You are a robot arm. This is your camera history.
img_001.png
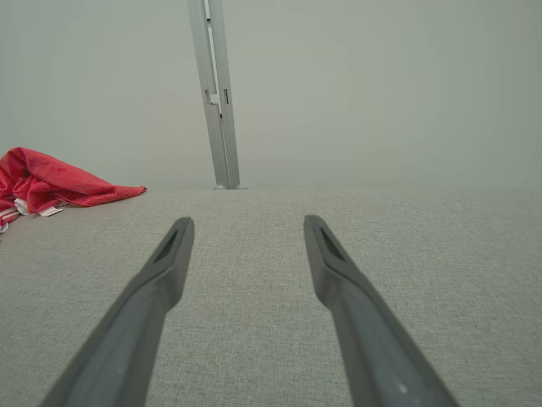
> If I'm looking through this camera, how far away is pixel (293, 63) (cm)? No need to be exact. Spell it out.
sixty-five centimetres
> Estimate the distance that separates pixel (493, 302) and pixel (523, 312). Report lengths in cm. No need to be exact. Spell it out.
two centimetres
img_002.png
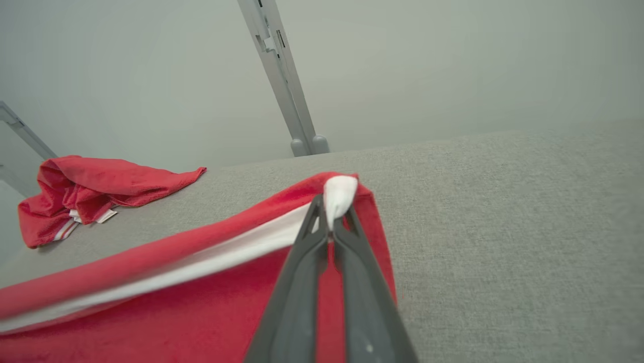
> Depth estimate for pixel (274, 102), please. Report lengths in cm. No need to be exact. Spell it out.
sixty-four centimetres
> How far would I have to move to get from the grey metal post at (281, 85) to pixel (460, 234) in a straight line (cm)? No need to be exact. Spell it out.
fifty-three centimetres
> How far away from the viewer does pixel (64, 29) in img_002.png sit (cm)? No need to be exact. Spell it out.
fifty-nine centimetres
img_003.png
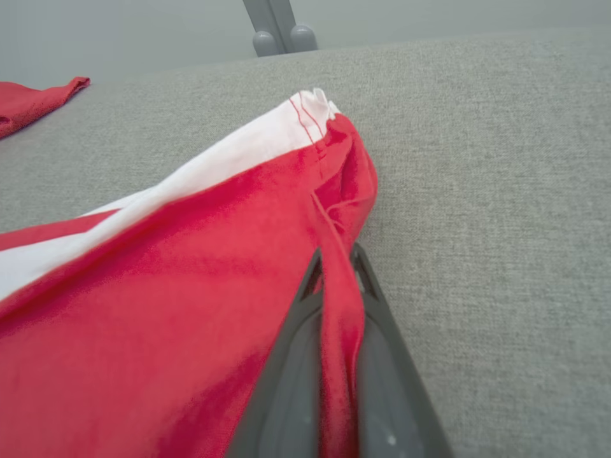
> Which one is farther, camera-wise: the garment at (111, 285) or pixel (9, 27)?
pixel (9, 27)
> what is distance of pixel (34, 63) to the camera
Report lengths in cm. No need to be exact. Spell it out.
sixty-six centimetres
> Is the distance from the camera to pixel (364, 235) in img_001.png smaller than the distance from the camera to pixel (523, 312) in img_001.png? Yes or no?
no
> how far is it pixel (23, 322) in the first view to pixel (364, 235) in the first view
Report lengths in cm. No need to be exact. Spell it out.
thirty-seven centimetres
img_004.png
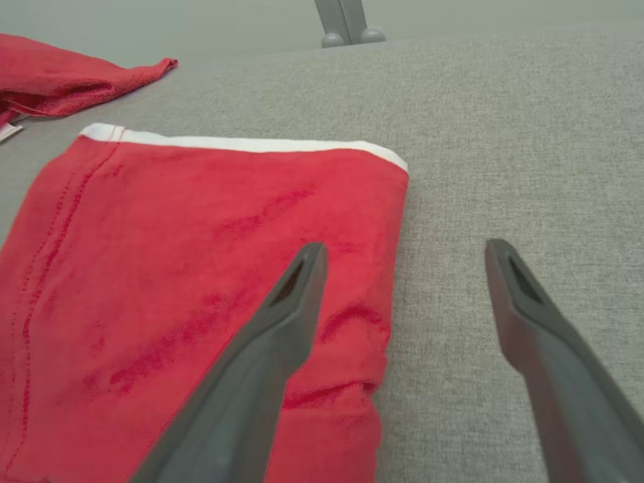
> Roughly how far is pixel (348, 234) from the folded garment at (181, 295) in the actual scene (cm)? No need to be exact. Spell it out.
seven centimetres
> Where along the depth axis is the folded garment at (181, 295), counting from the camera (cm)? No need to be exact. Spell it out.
sixteen centimetres
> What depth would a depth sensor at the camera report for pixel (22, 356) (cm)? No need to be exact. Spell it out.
sixteen centimetres
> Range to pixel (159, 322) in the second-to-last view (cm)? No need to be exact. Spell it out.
twelve centimetres
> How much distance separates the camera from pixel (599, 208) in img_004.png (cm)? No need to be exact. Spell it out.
sixteen centimetres
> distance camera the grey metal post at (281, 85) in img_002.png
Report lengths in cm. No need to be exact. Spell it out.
sixty-one centimetres
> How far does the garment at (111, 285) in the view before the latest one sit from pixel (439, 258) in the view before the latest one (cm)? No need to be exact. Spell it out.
fourteen centimetres
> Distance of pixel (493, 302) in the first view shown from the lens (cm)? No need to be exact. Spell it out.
twenty-five centimetres
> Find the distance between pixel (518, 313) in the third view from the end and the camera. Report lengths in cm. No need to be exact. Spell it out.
sixteen centimetres
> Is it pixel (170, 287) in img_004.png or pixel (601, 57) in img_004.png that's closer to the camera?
pixel (170, 287) in img_004.png
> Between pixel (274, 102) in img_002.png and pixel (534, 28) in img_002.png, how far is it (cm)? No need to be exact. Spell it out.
fifty-six centimetres
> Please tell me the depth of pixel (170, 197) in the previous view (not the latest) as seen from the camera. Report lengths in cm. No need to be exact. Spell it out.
thirteen centimetres
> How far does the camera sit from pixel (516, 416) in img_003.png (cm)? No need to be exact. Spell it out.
nine centimetres
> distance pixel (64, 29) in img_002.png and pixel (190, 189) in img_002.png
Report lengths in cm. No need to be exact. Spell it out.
sixty-three centimetres
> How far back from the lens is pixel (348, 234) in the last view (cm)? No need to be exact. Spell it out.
sixteen centimetres
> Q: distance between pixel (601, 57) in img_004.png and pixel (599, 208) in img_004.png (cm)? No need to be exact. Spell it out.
fourteen centimetres
